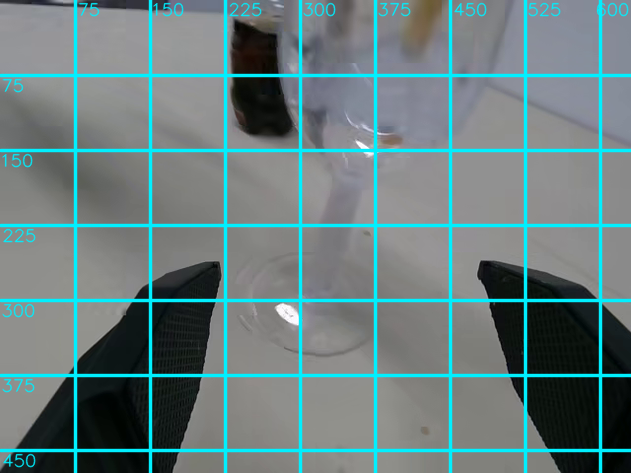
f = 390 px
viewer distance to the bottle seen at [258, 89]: 0.319 m
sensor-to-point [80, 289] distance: 0.192 m
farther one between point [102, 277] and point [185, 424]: Point [102, 277]
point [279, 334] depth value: 0.193 m
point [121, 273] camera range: 0.203 m
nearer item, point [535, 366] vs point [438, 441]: Point [535, 366]
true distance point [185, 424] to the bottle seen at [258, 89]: 0.289 m
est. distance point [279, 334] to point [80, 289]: 0.101 m
